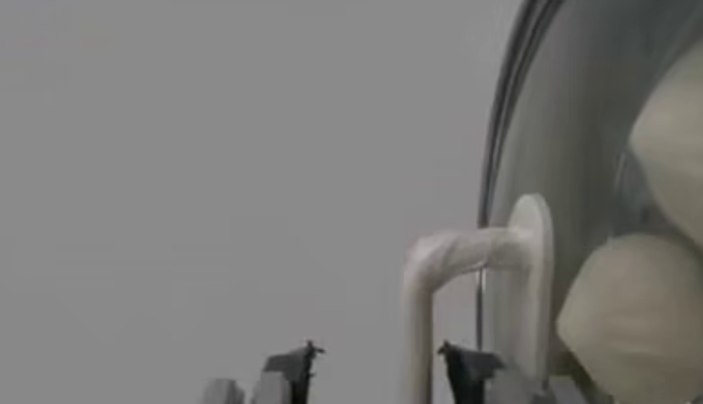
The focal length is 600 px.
Q1. Say the depth of the spot at <388, 167>.
(A) 49 cm (B) 25 cm
A1. (A) 49 cm

Q2. What's the distance from my viewpoint to the spot at <694, 390>?
(A) 22 cm (B) 12 cm (C) 6 cm
A2. (A) 22 cm

Q3. Camera distance of the spot at <194, 209>?
(A) 82 cm (B) 138 cm (C) 49 cm (D) 231 cm
A3. (C) 49 cm

Q4. Guess how far the spot at <232, 234> is from the lens.
(A) 28 cm (B) 85 cm (C) 49 cm
A4. (C) 49 cm

Q5. Need depth of the spot at <432, 15> from the camera.
(A) 28 cm (B) 49 cm (C) 16 cm (D) 86 cm
A5. (B) 49 cm

